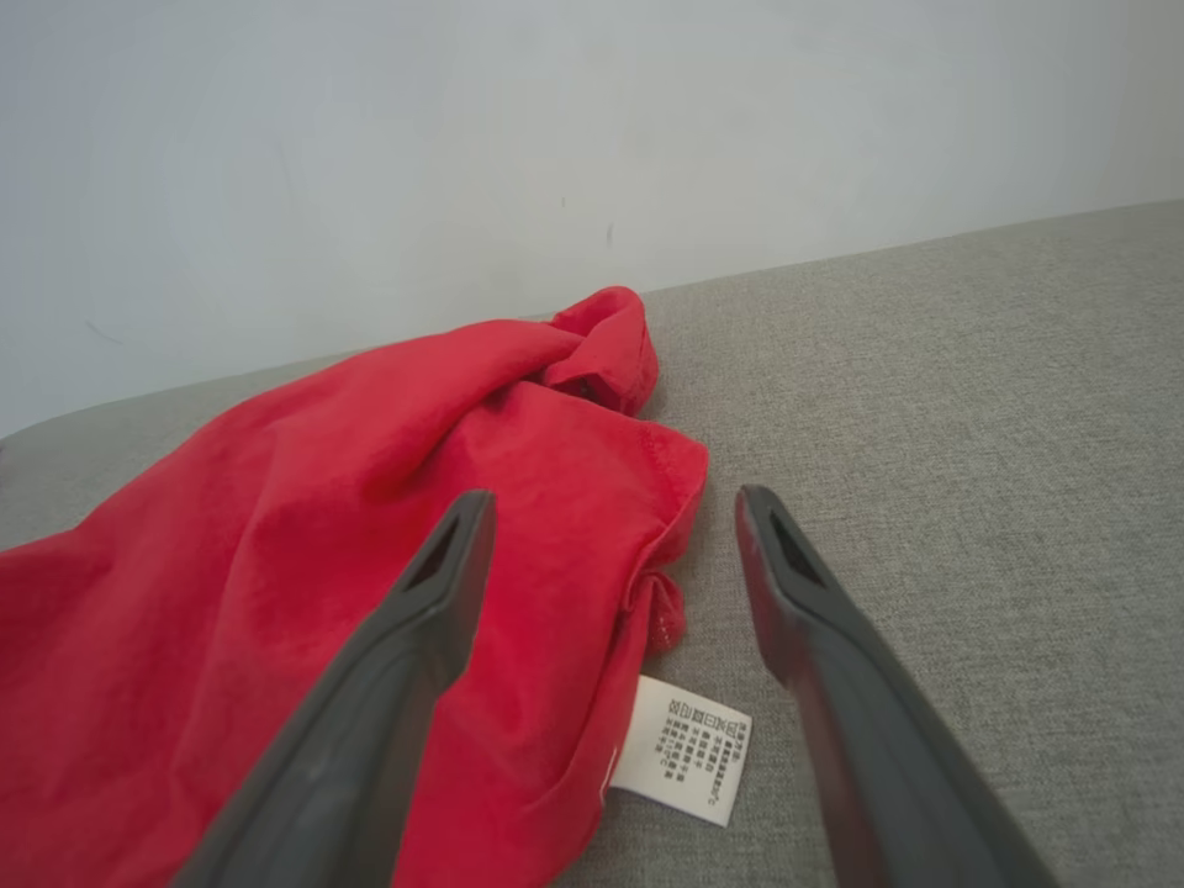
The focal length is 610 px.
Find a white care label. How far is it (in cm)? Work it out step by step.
Position in the image: (682, 749)
Endpoints: (664, 804), (703, 697)
Apparent span = √((703 − 664)² + (804 − 697)²) = 114 px
Real span ≈ 2.6 cm
Distance = focal length × real span ÷ apparent span = 610 × 2.6 ÷ 114 = 13.9 cm
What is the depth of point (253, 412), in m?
0.214
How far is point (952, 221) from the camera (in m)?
0.496
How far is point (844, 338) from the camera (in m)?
0.275
